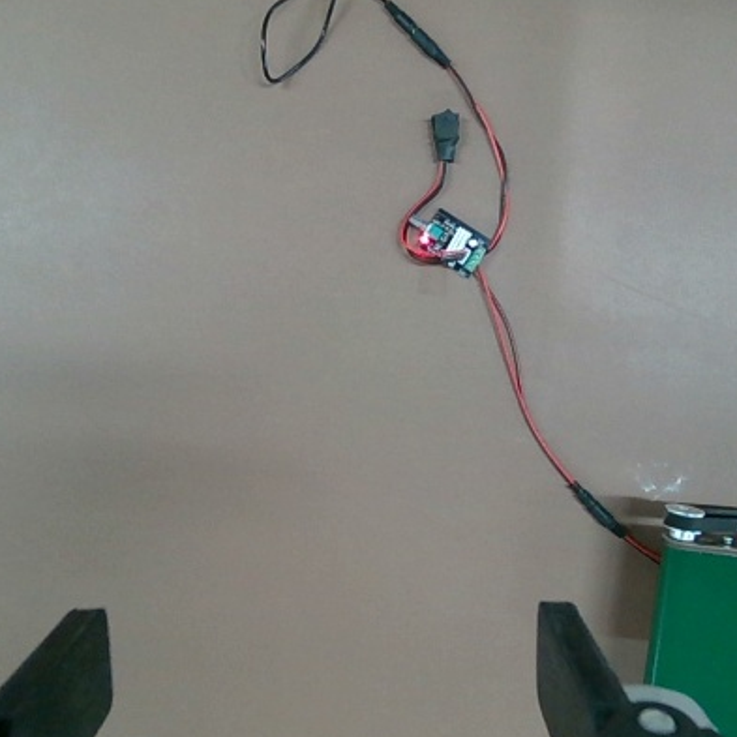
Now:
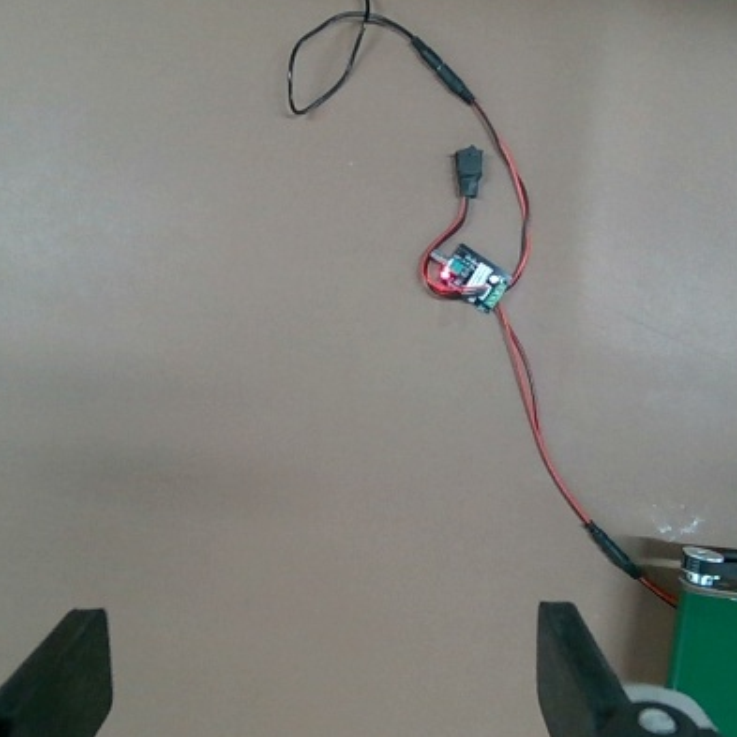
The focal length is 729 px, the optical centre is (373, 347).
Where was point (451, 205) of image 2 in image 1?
[428, 170]
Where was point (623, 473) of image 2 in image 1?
[606, 434]
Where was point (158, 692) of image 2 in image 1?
[153, 660]
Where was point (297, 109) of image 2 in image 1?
[272, 78]
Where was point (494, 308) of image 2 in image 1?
[474, 272]
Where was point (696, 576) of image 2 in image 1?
[678, 532]
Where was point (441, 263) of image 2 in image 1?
[420, 228]
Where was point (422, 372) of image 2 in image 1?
[404, 338]
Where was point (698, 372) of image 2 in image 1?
[680, 331]
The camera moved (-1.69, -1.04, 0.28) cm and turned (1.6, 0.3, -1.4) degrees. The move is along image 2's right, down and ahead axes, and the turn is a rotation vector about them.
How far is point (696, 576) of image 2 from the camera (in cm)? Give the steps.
Match in image 1: (678, 532)
Lens distortion: small
With the camera's turn undone = (678, 532) rotated by (-1.6, -0.3, 1.4) degrees = (671, 561)
Parallax in x = 671 − 696 = -25 px
Pixels from centre = 671 − 373 = 298 px
Depth = (focal length × move right − pixels from centre × move ahead) ÷ parallax = (729 × (-1.69) − 298 × 0.28) ÷ (-25) = (-1232.01 − 83.44) ÷ (-25) = -1315.45 ÷ (-25) = 52.6 cm
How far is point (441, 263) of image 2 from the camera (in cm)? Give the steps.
Match in image 1: (420, 228)
Lens distortion: small
With the camera's turn undone = (420, 228) rotated by (-1.6, -0.3, 1.4) degrees = (419, 250)
Parallax in x = 419 − 441 = -22 px
Pixels from centre = 419 − 373 = 46 px
Depth = (focal length × move right − pixels from centre × move ahead) ÷ parallax = (729 × (-1.69) − 46 × 0.28) ÷ (-22) = (-1232.01 − 12.88) ÷ (-22) = -1244.89 ÷ (-22) = 56.6 cm
